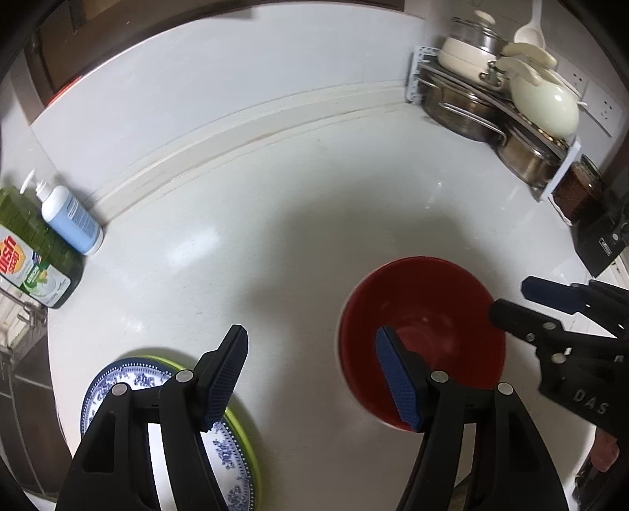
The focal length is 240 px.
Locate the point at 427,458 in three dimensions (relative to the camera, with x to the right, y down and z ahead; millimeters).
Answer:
(28, 47, 40)

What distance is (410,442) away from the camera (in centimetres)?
16.6

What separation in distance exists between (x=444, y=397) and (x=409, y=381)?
0.047ft

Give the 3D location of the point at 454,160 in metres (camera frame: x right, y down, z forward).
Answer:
(0.260, -0.194, 0.353)

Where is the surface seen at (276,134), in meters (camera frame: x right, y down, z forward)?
(-0.065, -0.242, 0.390)

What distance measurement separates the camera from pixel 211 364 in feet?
0.26

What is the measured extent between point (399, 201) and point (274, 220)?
6.56 inches

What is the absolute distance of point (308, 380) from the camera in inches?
7.93

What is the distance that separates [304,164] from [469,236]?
0.26 metres

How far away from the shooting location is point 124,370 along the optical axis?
177 mm

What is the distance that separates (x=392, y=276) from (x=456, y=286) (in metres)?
0.05

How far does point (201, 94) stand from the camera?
271mm

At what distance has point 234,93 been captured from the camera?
0.30 meters

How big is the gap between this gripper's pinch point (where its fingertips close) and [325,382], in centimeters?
9.9

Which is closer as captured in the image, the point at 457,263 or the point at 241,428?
the point at 241,428

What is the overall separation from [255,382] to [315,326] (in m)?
0.08

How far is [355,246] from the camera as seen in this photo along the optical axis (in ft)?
0.88

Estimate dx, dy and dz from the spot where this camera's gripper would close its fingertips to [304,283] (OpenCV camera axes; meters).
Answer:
(-0.008, -0.018, 0.118)

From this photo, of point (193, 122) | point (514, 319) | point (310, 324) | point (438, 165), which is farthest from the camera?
point (438, 165)

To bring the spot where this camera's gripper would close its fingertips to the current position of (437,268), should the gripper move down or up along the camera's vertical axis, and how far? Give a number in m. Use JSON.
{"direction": "up", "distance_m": 0.034}

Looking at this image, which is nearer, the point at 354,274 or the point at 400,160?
the point at 354,274

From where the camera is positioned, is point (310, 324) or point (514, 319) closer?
point (514, 319)

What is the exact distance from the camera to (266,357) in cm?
21.3

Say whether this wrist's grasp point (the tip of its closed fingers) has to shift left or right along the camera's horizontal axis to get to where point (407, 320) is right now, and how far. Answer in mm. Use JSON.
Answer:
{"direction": "right", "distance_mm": 78}

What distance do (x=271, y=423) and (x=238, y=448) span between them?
0.04 metres

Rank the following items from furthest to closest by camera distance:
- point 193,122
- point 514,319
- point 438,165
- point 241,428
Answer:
point 438,165
point 193,122
point 241,428
point 514,319

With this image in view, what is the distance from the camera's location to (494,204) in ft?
0.99
